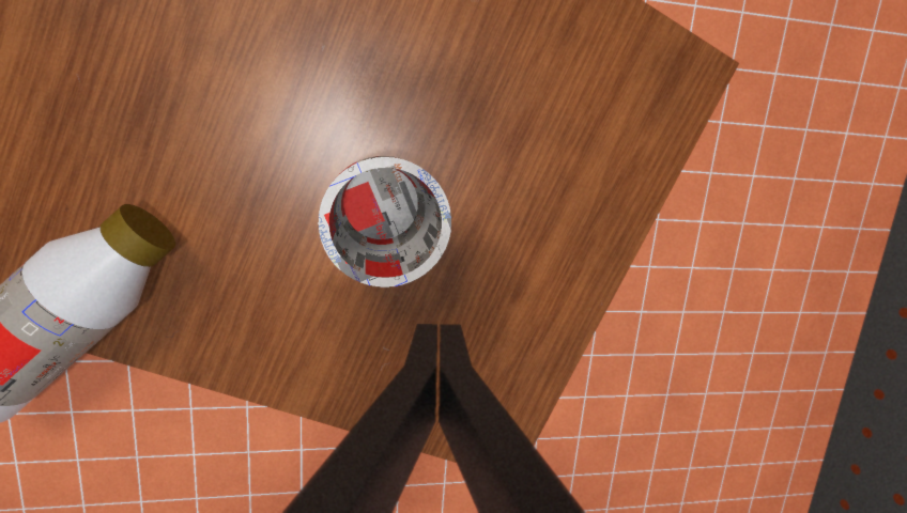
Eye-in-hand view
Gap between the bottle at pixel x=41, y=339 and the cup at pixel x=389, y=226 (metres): 0.079
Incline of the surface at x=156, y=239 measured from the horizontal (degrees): 89
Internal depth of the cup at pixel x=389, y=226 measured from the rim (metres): 0.062
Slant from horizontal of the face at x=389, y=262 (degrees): 87
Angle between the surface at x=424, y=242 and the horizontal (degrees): 87
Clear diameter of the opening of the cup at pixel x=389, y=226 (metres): 0.050
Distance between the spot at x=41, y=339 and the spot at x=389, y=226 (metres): 0.173
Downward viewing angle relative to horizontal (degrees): 72
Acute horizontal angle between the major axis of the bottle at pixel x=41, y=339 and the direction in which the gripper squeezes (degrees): 41
